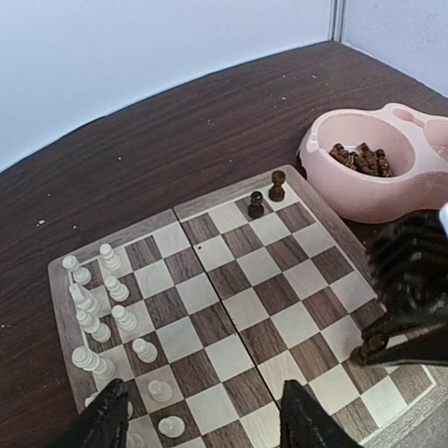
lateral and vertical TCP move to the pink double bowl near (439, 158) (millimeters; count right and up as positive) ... [+276, +48]
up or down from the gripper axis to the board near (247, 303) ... down
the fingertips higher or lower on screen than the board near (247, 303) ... lower
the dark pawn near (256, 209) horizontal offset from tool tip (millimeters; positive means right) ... +48
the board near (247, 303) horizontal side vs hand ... right
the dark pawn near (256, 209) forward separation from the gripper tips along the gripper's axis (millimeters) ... 215
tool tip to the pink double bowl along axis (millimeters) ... 241
